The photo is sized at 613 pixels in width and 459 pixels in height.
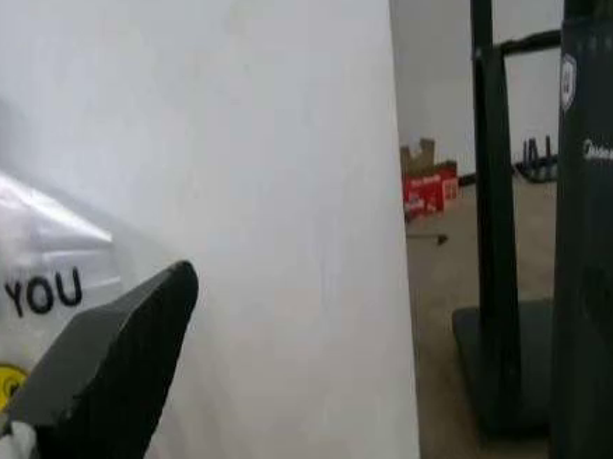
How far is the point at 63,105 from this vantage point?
0.521m

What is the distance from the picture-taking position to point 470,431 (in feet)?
3.002

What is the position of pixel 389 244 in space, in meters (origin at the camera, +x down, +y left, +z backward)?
(0.016, -0.115, -0.620)

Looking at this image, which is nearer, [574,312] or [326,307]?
[574,312]

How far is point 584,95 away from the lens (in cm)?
45.8

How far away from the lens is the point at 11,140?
0.514m

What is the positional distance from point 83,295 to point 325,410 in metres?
0.326

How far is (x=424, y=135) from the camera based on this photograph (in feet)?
8.806

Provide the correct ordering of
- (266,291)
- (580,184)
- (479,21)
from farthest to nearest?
(479,21), (266,291), (580,184)

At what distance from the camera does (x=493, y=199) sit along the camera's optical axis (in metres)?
0.919

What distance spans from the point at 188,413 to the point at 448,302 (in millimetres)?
1064

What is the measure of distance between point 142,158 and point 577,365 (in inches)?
21.28

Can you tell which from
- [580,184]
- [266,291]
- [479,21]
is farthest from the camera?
[479,21]

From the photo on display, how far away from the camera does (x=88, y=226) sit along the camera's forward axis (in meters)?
0.500

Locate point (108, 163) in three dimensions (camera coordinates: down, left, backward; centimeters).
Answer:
(-5.6, 22.5, -53.7)

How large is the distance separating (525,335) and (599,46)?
73.6 cm

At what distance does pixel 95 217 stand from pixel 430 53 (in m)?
2.417

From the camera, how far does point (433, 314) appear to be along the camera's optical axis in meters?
1.413

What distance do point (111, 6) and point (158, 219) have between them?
180 mm

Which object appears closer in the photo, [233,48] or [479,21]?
[233,48]

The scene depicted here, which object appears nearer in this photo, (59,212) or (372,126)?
(59,212)

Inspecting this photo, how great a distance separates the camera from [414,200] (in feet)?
8.209

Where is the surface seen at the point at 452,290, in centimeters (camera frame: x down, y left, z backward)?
(15.9, -50.7, -153.8)
